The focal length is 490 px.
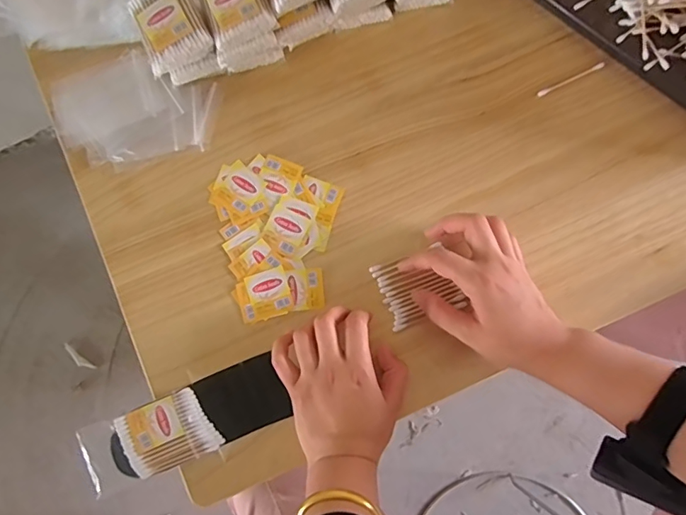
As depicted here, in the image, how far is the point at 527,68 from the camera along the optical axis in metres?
0.516

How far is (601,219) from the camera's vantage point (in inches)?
18.65

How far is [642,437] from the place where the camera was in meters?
0.345

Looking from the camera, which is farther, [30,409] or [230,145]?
[30,409]

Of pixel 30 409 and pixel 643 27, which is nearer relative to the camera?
pixel 643 27

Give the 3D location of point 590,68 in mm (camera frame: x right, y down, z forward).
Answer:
(247, -188, 514)

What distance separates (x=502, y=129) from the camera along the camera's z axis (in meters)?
0.501

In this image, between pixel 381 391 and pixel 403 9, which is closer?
pixel 381 391

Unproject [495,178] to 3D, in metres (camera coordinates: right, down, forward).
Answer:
(0.147, -0.075, 0.487)

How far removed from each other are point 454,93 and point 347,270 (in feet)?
0.693

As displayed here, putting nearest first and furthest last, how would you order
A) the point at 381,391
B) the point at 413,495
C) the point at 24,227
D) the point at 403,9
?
the point at 381,391 → the point at 403,9 → the point at 413,495 → the point at 24,227

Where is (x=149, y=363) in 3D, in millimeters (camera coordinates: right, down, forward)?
(-184, 100, 457)

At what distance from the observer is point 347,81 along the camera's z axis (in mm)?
517

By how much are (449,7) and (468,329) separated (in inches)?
13.16

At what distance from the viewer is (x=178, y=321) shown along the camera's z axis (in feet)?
1.525

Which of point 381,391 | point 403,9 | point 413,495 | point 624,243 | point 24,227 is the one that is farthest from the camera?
point 24,227

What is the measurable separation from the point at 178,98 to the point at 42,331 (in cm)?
69.5

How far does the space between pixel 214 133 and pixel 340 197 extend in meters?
0.144

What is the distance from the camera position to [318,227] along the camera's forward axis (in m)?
0.482

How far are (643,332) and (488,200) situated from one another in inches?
9.65

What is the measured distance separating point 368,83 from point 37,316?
0.824 m

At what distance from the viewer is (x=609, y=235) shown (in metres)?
0.474

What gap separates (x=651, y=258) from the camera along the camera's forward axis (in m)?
0.468
